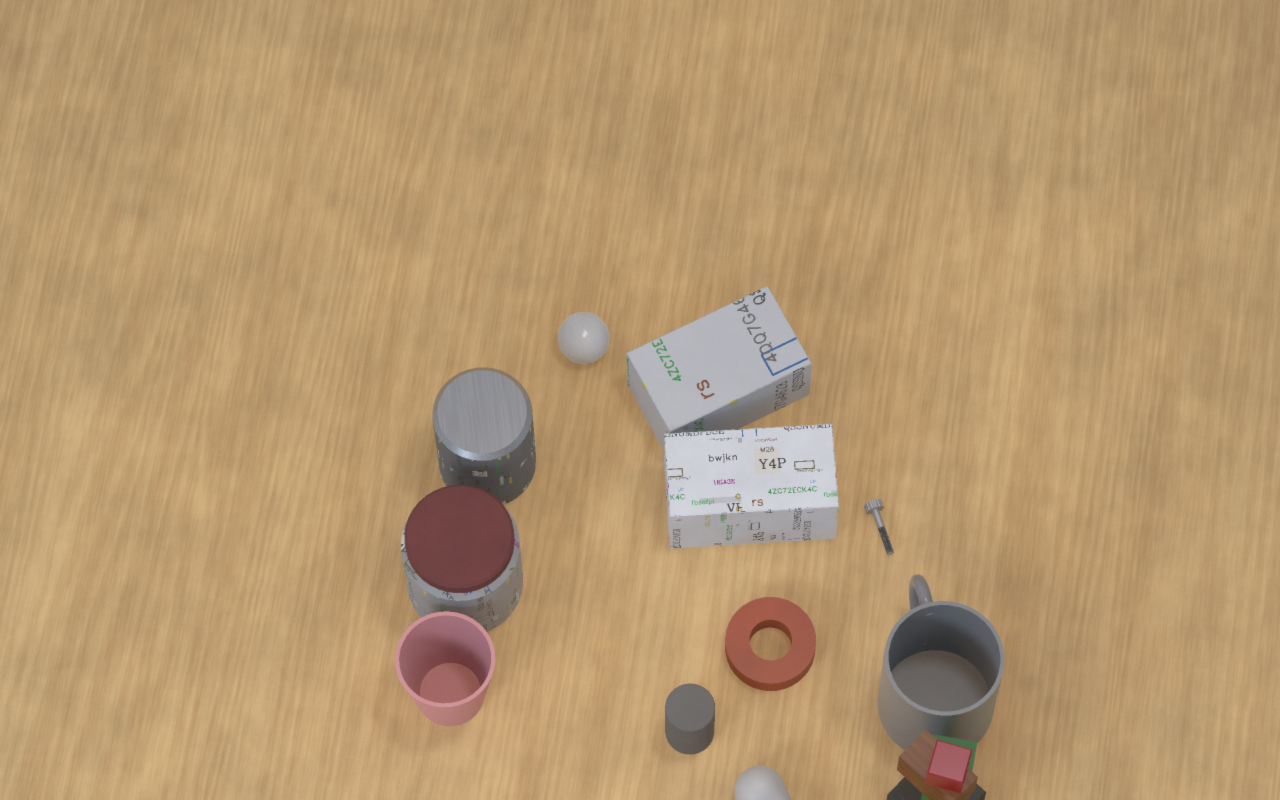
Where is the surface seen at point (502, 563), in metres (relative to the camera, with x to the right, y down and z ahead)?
(-0.100, 0.119, 3.181)

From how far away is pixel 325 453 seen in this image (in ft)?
10.922

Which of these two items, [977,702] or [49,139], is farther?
[49,139]

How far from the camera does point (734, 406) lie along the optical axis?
129.26 inches

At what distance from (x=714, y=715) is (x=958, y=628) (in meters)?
0.191

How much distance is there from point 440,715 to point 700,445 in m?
0.280

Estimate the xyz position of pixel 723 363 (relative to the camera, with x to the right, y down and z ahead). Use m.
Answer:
(0.063, -0.027, 3.283)

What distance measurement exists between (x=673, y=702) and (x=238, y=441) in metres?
0.407

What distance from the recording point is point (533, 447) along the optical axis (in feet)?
10.738

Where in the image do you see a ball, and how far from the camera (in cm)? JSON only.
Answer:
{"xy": [583, 337], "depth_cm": 332.1}

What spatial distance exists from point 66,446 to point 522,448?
1.199ft

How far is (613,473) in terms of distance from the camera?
10.898 ft

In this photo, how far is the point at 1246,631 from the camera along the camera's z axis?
327.3 centimetres

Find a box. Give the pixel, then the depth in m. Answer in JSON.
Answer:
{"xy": [751, 486], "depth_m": 3.240}

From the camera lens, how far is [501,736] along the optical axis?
3.246 meters

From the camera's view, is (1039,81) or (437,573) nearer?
(437,573)

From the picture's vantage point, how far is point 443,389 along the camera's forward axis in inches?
127.18

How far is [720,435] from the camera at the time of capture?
3254 millimetres
